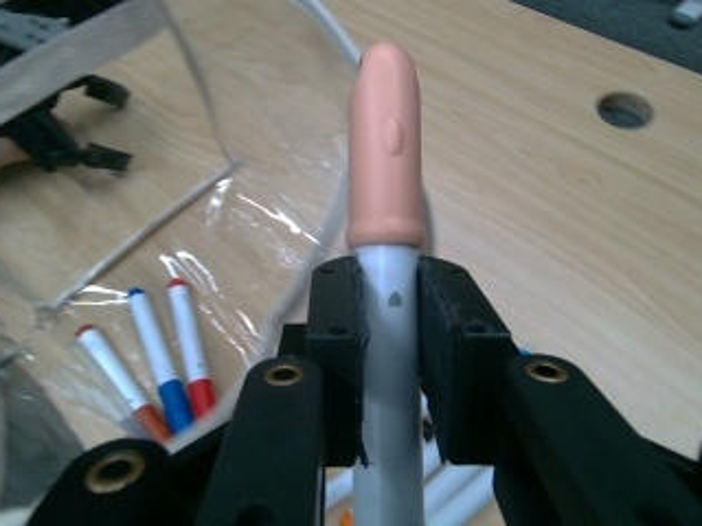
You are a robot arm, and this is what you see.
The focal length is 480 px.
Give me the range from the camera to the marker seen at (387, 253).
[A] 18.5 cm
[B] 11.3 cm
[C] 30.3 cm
B
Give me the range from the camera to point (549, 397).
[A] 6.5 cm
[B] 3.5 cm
A
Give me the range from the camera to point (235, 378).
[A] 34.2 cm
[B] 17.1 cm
A
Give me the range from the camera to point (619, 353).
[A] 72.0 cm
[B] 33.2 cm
B
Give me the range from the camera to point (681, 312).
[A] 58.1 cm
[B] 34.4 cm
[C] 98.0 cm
B
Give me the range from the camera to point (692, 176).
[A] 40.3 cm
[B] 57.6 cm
A
